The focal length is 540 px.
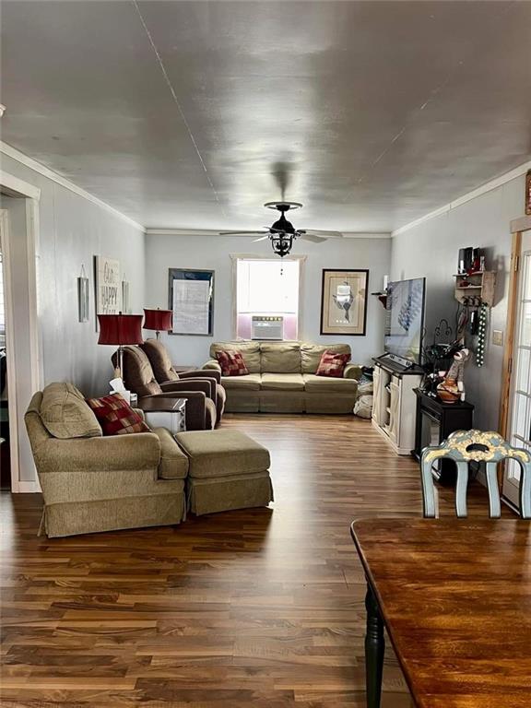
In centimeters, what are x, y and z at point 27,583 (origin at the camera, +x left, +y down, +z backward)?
(127, 122, -286)

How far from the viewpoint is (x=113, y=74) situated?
2.37 meters

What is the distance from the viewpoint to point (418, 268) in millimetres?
6586

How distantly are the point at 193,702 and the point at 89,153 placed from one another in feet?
11.0

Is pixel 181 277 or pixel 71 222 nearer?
pixel 71 222

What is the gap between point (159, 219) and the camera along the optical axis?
7.01 meters

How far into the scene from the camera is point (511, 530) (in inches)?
74.4

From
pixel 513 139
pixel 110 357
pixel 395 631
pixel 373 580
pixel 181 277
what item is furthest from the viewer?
pixel 181 277

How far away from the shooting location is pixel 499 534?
1.86 metres

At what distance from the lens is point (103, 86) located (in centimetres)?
251

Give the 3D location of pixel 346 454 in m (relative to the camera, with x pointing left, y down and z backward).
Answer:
(-0.81, 1.02, -5.40)

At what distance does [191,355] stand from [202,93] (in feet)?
19.5

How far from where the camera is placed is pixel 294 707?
202cm

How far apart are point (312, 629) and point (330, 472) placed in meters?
2.36

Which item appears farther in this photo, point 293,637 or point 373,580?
point 293,637

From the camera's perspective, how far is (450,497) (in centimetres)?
424

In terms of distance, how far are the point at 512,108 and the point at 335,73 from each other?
105 centimetres

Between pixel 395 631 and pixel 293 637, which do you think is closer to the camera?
pixel 395 631

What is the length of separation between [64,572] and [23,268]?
7.22 feet

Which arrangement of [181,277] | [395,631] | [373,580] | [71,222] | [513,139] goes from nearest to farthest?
1. [395,631]
2. [373,580]
3. [513,139]
4. [71,222]
5. [181,277]

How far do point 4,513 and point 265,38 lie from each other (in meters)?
3.44

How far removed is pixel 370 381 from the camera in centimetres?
757

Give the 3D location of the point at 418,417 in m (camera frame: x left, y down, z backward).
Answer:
(-1.51, 0.62, -5.30)
